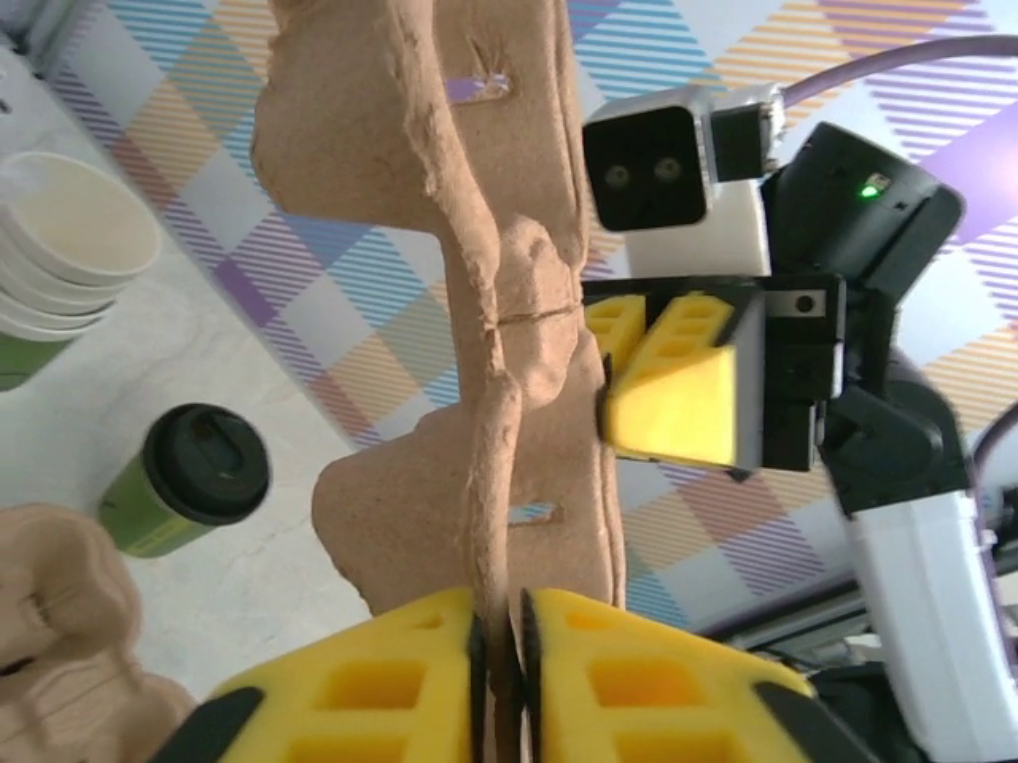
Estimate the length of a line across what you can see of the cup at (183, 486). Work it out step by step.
True size ≈ 7.7 cm
Endpoints: (152, 424), (206, 531)
Size in pixels = √((206 - 152)² + (531 - 424)²) = 120 px
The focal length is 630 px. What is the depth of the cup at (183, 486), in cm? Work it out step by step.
Depth = focal length × true size / size in pixels = 630 × 7.7 / 120 = 40.4 cm
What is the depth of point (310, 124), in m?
0.093
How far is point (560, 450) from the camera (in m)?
0.161
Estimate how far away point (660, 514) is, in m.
0.738
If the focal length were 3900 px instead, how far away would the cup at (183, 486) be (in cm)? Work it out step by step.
Depth = focal length × true size / size in pixels = 3900 × 7.7 / 120 = 250.2 cm
